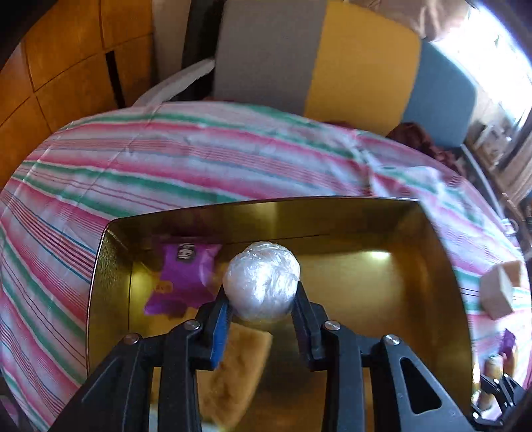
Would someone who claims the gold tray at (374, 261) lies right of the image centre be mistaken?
No.
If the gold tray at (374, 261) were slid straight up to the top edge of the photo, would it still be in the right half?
Yes.
